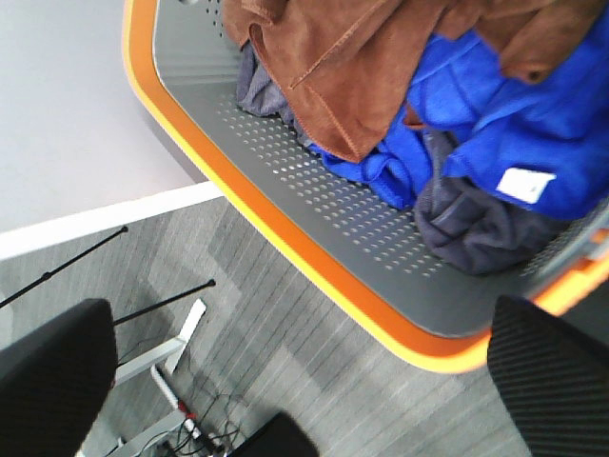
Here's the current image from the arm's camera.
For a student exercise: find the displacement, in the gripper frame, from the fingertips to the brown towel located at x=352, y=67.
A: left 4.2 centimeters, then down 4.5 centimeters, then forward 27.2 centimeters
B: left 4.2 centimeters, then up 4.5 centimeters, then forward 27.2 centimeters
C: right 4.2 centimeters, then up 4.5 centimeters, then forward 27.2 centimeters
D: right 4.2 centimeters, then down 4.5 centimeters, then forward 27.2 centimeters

C: right 4.2 centimeters, then up 4.5 centimeters, then forward 27.2 centimeters

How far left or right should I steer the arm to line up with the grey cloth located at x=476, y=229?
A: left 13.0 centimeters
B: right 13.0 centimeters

B: right 13.0 centimeters

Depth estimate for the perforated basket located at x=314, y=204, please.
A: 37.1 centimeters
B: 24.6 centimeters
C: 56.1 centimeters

A: 37.1 centimeters

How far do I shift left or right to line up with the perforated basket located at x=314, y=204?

right 1.3 centimeters

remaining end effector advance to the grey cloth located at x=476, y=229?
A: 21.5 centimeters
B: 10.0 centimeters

A: 21.5 centimeters

